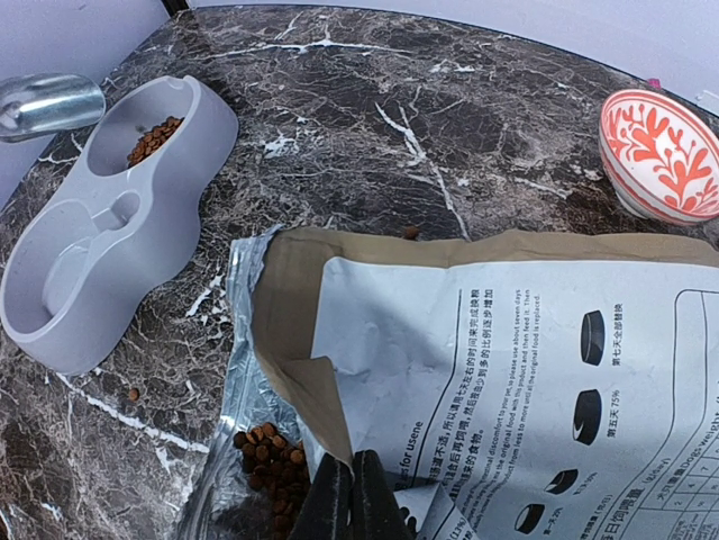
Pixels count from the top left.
Guess how far pixel (166, 392) is from the lens.
1: 24 centimeters
2: 42 centimeters
1
What's the depth to pixel (303, 53)?
1: 38 centimeters
2: 55 centimeters
1
what is distance of pixel (536, 145) to the camera
1: 129 centimeters
2: 60 centimeters
3: 13 centimeters
4: 28 centimeters
4
